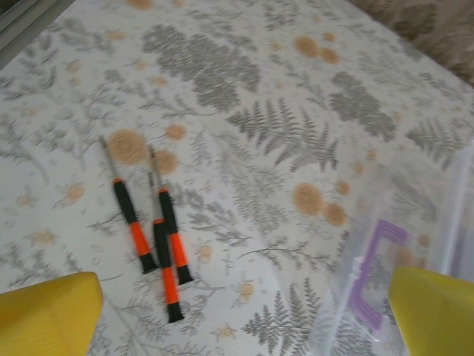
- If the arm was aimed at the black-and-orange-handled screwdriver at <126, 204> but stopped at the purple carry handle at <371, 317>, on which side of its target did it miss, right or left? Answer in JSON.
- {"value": "right"}
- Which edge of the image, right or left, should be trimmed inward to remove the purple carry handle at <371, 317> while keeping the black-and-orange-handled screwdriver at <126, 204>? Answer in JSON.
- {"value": "right"}
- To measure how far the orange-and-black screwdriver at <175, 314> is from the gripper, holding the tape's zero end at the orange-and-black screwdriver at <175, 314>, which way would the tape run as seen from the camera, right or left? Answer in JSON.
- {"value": "right"}
